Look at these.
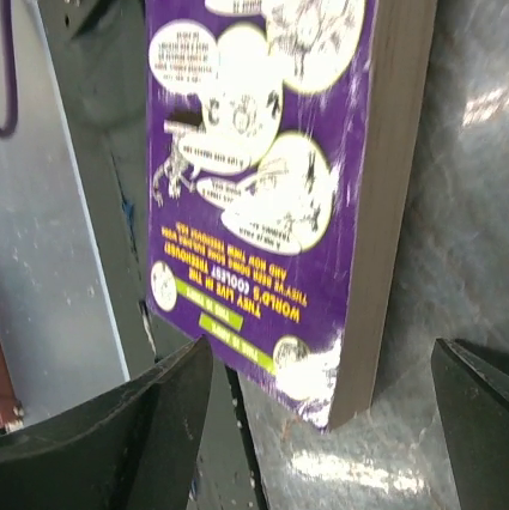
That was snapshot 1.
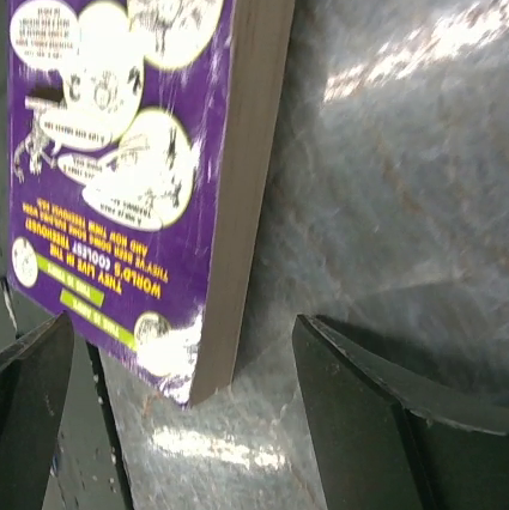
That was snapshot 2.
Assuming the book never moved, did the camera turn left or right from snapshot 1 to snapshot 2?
Right
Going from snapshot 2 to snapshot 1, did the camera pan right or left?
Left
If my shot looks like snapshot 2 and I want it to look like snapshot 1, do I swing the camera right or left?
Left
